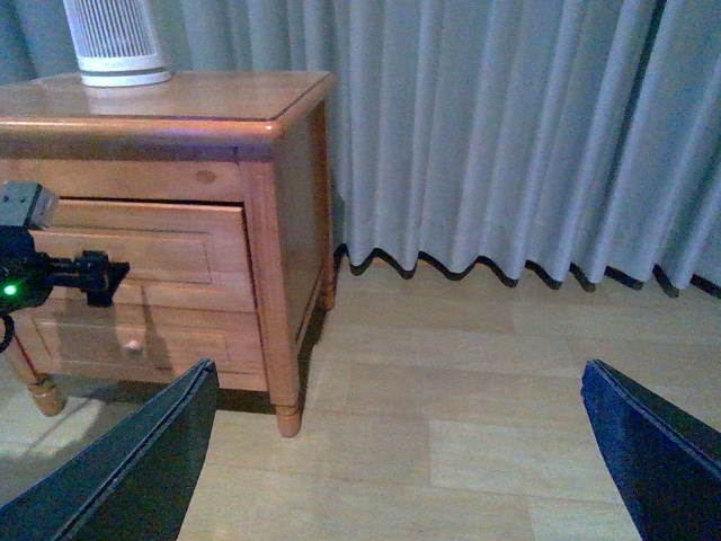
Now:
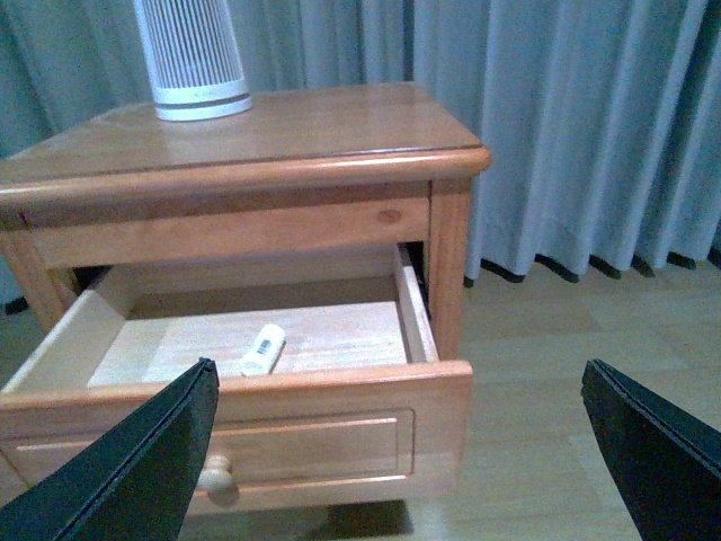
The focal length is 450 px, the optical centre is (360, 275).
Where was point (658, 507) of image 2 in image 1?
on the gripper
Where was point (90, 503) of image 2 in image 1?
on the gripper
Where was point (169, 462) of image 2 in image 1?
on the gripper
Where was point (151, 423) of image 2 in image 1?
on the gripper
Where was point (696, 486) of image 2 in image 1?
on the gripper
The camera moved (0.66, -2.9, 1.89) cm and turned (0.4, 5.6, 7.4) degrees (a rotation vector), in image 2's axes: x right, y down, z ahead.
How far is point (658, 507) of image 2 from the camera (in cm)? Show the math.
Match in image 1: it moves with the camera, so can't triangulate
Depth ≈ 7.9 cm
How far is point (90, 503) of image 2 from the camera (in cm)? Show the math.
Match in image 1: it moves with the camera, so can't triangulate
Depth ≈ 6.1 cm
